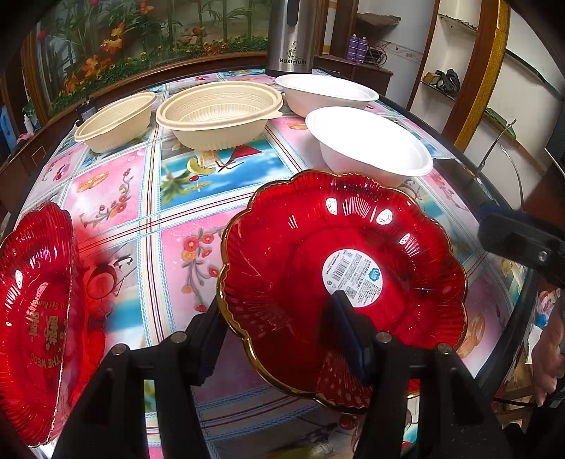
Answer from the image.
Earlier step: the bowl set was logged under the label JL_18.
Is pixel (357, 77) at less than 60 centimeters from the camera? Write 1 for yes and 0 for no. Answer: 0
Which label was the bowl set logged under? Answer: The bowl set was logged under the label JL_18.
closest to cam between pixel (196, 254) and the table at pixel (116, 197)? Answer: Pixel (196, 254) is closer.
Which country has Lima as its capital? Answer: Peru
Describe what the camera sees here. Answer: Several bowls sit on a table with a colorful patterned cover, including shiny red ones with scalloped rims, plus white and cream ones. Black gripper fingers reach in from the bottom of the view. Behind the table there are shelves and a panel decorated with flowers and plants.
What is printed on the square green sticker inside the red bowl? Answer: The sticker is round and white, with a barcode.
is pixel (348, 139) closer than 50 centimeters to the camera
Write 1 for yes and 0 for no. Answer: 1
